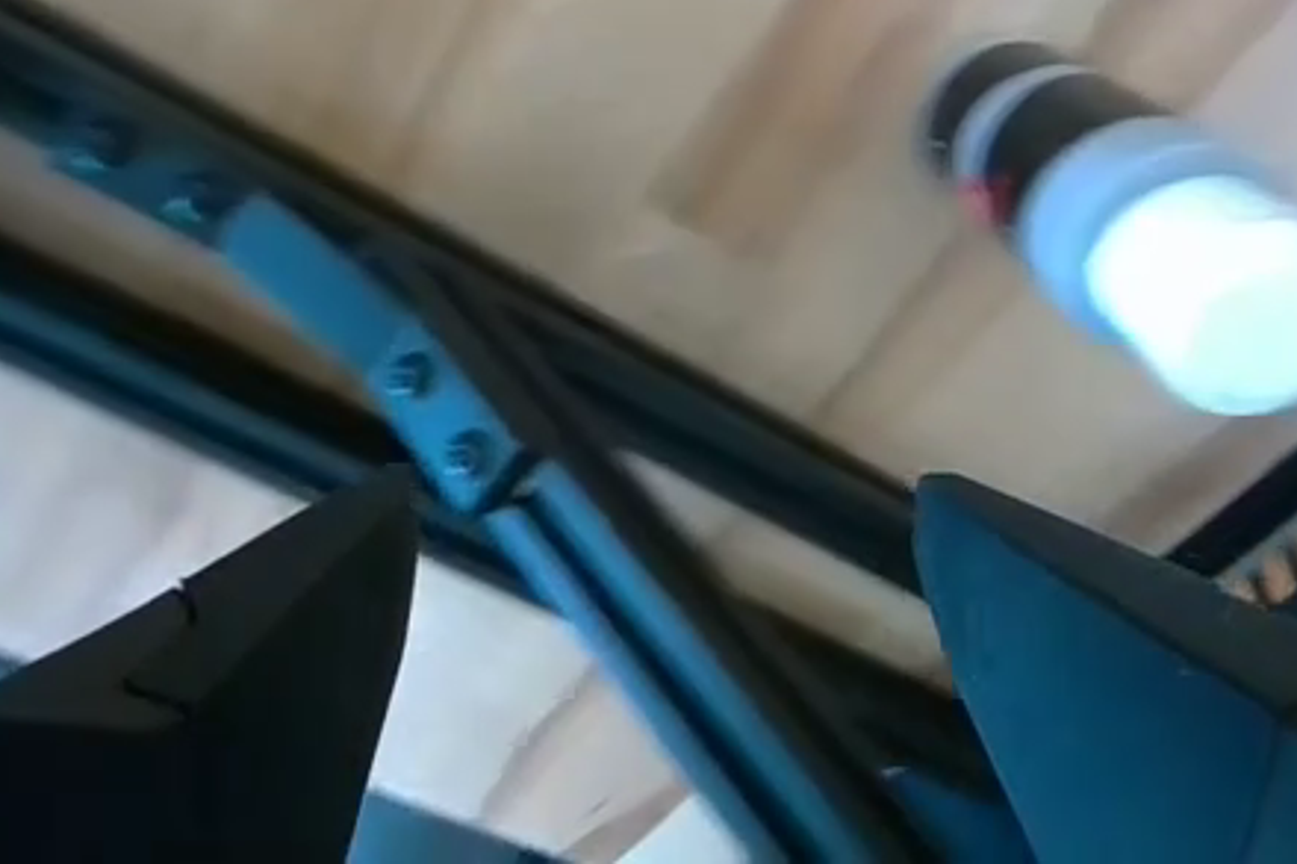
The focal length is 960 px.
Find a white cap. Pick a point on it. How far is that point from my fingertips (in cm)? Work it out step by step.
Where the fingertips would meet: pixel (672, 509), depth ≈ 11.0 cm
White cap: pixel (1245, 299), depth ≈ 11.9 cm
Forward = object depth − fingertip depth = 11.9 − 11.0 = 0.9 cm
Right of the fingertips ≈ 7.3 cm
Down from the fingertips ≈ -2.4 cm
Straight-line distance = √(forward² + right² + down²) = √(0.9² + 7.3² + (-2.4)²) = 7.7 cm
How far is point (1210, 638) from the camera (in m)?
0.07
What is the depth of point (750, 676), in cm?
15.5
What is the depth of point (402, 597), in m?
0.10
